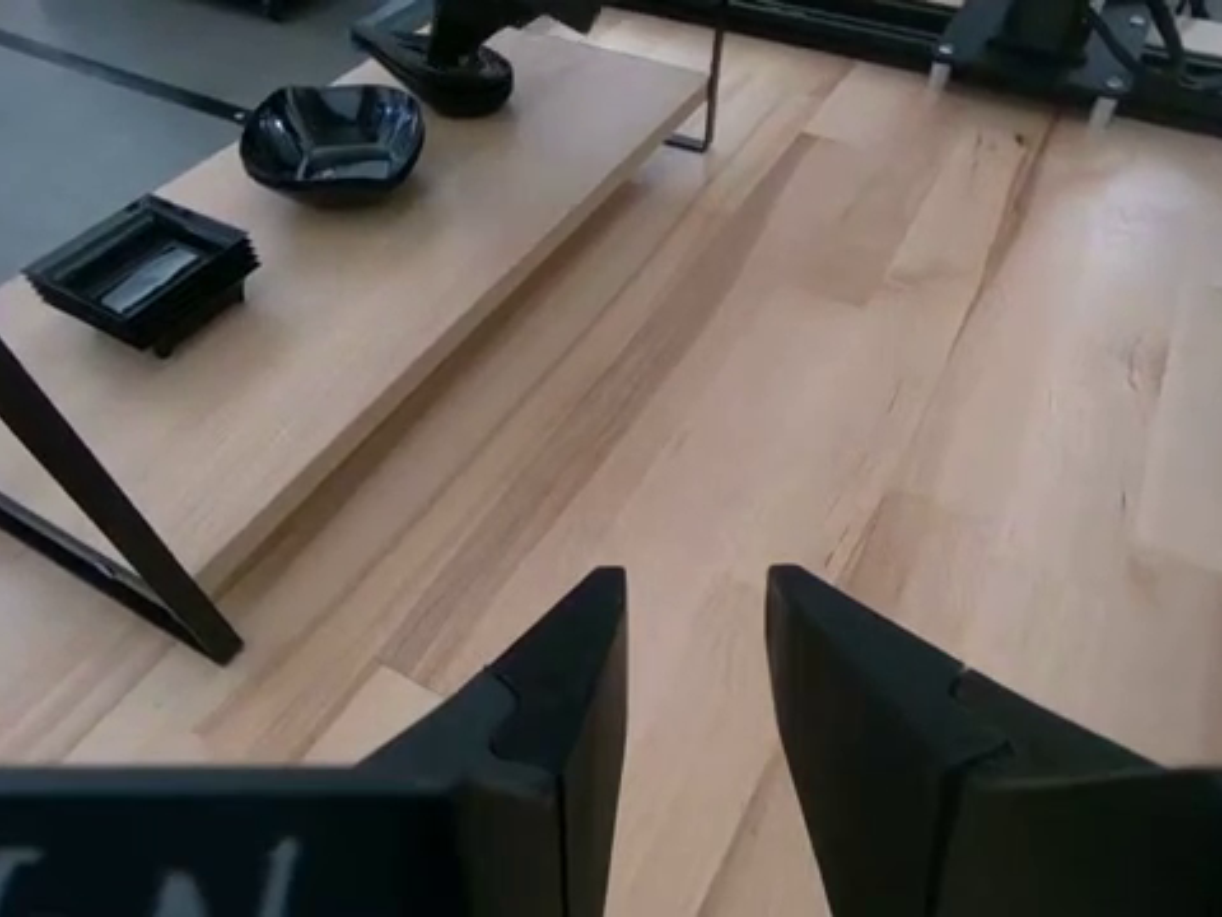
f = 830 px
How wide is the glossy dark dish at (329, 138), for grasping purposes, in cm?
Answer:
8.6 cm.
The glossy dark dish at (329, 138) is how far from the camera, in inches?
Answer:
15.4 in.
